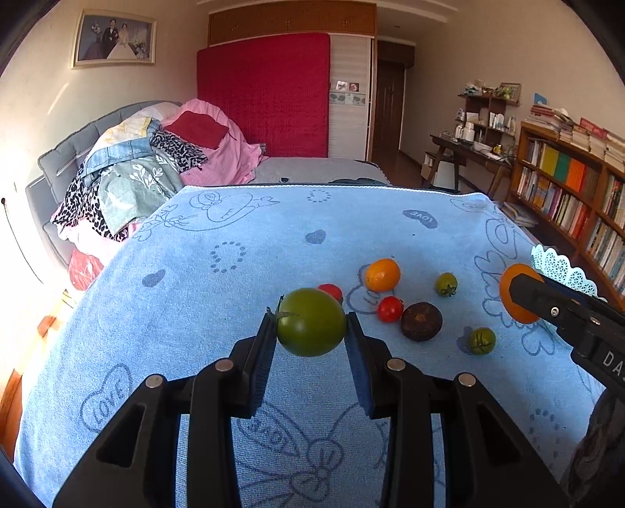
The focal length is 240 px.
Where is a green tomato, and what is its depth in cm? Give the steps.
Pixel: (311, 321)
Opposite edges: (277, 322), (345, 322)
Apparent span = 345 - 277 = 68 px
Actual span ≈ 3.1 cm
Depth = focal length · actual span / apparent span = 240 · 3.1 / 68 = 10.9 cm
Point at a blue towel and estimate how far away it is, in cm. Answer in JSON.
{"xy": [234, 273], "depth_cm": 28.2}
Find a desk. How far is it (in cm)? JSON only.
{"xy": [468, 152], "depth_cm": 154.5}
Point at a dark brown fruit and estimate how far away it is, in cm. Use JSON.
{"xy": [422, 322], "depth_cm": 20.4}
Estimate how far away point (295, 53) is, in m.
2.149
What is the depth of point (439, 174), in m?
2.438
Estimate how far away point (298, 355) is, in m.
0.109
